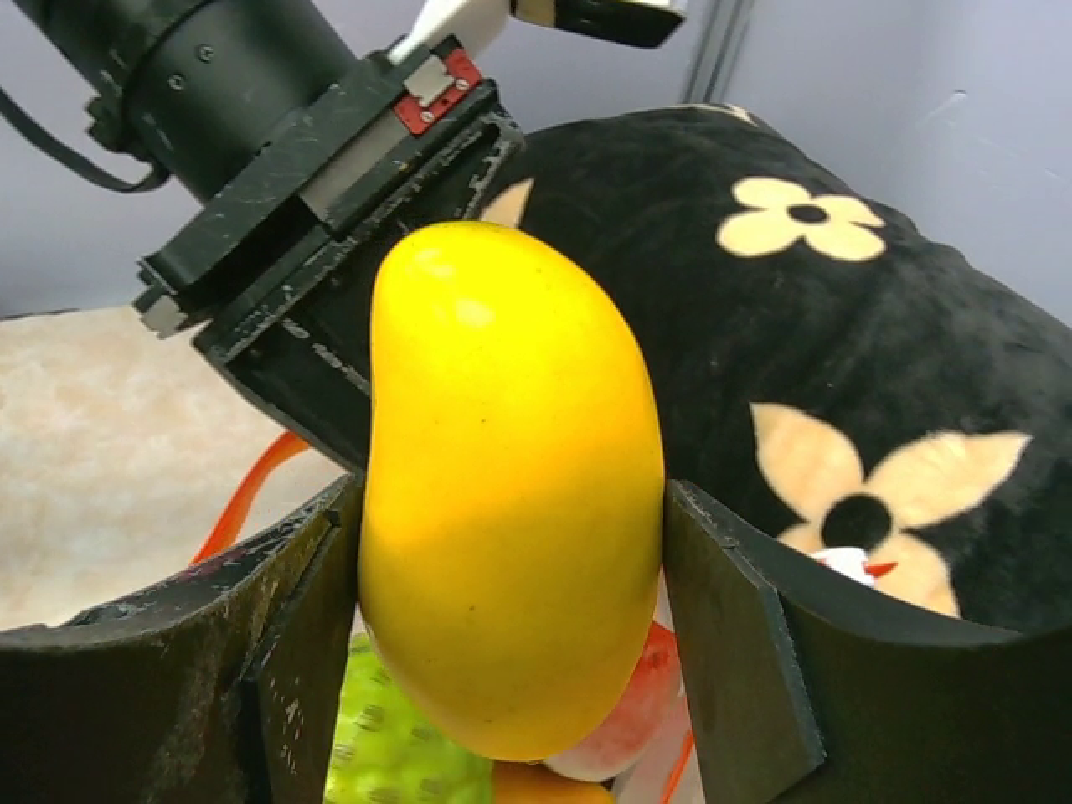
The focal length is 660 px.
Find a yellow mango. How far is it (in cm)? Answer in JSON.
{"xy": [503, 453], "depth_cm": 11.0}
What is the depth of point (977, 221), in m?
0.517
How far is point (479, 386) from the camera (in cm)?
10.9
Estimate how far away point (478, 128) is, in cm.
15.4
